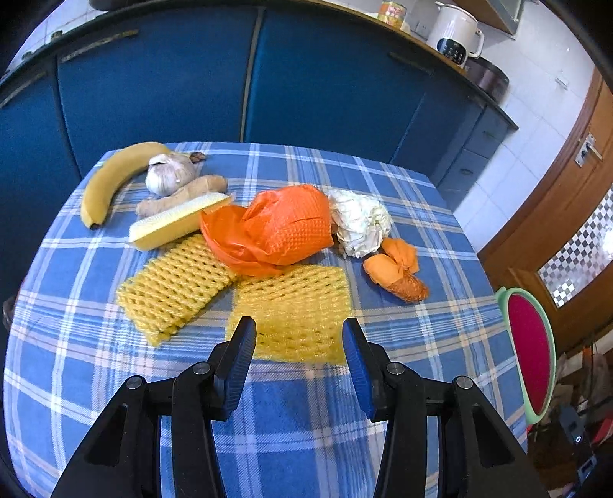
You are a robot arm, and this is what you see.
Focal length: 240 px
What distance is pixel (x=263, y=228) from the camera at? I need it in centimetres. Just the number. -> 16.5
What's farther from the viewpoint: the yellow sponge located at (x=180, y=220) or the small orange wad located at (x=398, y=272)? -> small orange wad
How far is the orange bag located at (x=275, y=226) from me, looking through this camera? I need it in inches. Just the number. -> 6.4
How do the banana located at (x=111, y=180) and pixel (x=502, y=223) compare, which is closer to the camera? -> banana located at (x=111, y=180)
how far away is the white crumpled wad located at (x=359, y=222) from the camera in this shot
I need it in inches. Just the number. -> 7.2
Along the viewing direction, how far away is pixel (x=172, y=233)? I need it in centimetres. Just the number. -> 15.4
